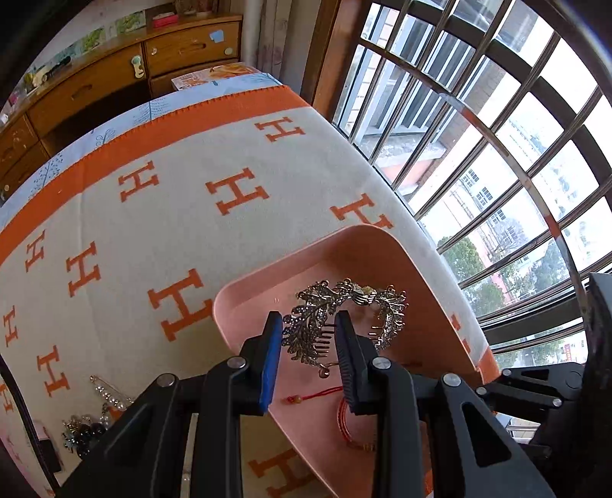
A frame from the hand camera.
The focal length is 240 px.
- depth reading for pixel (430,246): 8.6 in.
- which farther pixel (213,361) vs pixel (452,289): Pixel (452,289).
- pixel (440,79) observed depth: 14.8 in.
